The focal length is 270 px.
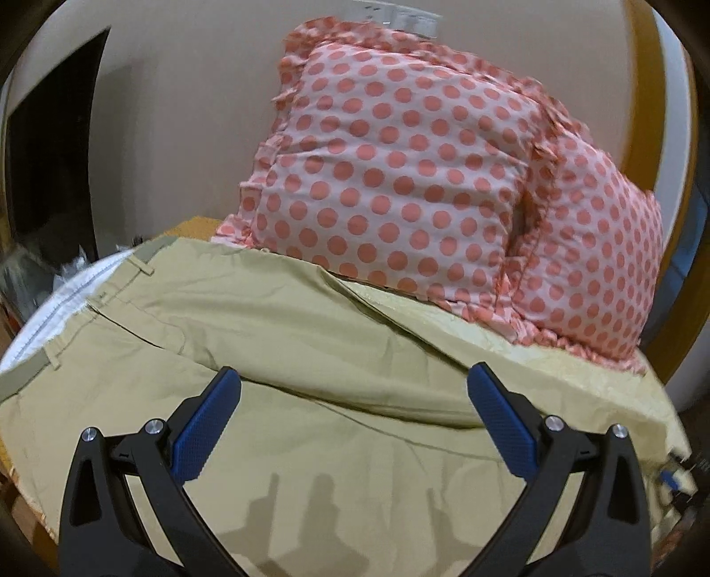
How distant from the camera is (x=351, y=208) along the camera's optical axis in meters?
0.368

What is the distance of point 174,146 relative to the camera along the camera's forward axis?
471 mm

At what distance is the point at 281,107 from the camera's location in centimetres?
40.8

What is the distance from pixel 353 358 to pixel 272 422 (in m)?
0.104

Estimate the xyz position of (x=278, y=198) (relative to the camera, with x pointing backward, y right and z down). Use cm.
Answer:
(-37.8, -11.3, -13.6)

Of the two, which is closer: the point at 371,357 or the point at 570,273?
the point at 371,357

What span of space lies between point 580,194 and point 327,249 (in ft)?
1.455

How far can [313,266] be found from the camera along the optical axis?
1.242 ft

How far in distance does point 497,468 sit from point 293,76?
632mm

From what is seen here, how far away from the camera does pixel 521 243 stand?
1.440 feet

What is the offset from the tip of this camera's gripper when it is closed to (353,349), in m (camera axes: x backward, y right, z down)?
(-0.141, -0.001, 0.024)

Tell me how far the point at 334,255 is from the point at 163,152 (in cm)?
52.4

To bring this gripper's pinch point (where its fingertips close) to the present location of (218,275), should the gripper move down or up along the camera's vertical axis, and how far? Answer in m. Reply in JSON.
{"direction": "up", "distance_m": 0.054}

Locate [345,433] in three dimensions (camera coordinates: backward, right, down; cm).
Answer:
(-19.5, -0.7, 11.2)

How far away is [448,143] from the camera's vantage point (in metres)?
0.341

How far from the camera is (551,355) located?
1.148 ft

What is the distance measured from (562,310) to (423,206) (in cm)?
29.9

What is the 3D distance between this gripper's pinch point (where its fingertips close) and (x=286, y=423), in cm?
10.3

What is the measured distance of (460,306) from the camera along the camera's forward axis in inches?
15.26

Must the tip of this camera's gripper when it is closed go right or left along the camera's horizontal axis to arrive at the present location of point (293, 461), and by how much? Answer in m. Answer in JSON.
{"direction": "left", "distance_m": 0.044}

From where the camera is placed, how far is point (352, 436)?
195 millimetres

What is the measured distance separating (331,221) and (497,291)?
28.5 cm

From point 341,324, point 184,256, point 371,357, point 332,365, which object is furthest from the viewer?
point 184,256

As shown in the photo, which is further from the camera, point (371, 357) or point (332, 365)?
point (371, 357)

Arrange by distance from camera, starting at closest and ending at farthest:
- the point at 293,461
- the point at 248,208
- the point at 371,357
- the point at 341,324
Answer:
1. the point at 293,461
2. the point at 371,357
3. the point at 341,324
4. the point at 248,208

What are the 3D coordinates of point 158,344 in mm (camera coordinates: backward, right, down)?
(-208, -187, 51)
